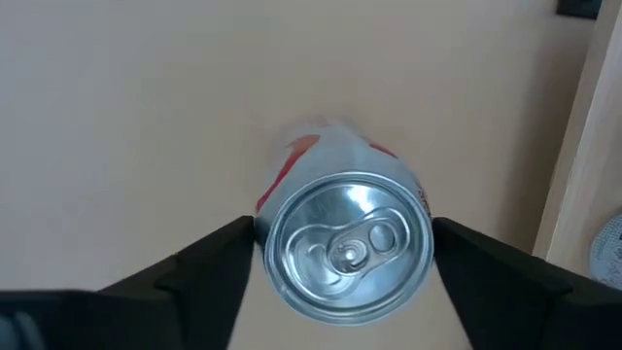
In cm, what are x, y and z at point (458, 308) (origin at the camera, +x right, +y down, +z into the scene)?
(4.1, 3.8, 9.0)

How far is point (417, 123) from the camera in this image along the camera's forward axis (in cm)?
21.4

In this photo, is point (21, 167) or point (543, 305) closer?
point (543, 305)

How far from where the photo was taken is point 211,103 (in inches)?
8.01

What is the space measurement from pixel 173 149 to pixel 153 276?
0.164 m

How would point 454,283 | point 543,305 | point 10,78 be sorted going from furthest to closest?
1. point 10,78
2. point 454,283
3. point 543,305

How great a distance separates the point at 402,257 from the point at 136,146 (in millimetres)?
189

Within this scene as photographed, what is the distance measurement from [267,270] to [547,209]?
188mm

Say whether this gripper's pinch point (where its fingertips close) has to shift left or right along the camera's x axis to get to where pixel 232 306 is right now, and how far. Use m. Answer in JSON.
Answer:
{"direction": "left", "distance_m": 0.033}

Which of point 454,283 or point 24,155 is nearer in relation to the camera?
point 454,283

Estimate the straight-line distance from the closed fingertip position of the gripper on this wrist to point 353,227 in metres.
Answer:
0.015

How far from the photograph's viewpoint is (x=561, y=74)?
0.210 metres

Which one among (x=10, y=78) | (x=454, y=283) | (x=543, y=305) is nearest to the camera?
(x=543, y=305)

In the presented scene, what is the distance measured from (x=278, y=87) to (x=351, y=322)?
0.493 ft

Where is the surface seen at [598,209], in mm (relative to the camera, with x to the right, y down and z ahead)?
(167, 19, 183)

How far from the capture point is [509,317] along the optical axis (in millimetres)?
69

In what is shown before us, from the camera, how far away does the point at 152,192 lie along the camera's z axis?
0.218 m

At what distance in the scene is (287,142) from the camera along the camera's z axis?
21.3cm

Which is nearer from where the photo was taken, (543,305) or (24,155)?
(543,305)

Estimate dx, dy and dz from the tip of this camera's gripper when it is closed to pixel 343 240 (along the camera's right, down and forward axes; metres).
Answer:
(-0.002, 0.001, -0.014)

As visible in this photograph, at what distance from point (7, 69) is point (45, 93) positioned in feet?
0.077

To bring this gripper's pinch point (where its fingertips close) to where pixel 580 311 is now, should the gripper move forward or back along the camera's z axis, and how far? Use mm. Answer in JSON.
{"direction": "back", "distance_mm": 56}

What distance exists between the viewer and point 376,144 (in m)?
0.215

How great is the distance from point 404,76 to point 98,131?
8.03 inches

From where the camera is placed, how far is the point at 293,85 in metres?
0.203

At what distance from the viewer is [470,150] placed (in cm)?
22.1

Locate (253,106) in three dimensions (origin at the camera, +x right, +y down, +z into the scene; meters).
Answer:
(-0.040, -0.046, 0.205)
